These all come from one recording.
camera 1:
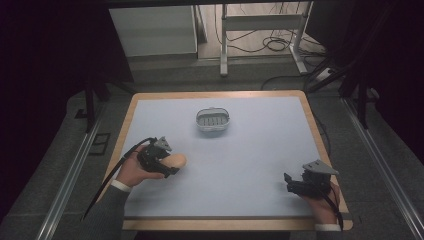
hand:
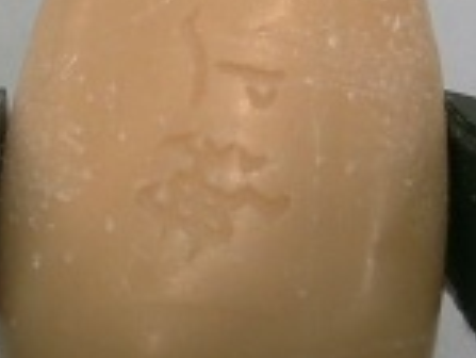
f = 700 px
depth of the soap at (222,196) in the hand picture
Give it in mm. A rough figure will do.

75 mm

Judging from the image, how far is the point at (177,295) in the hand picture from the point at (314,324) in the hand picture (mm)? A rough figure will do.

15 mm

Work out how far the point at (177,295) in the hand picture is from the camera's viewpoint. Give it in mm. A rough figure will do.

73 mm

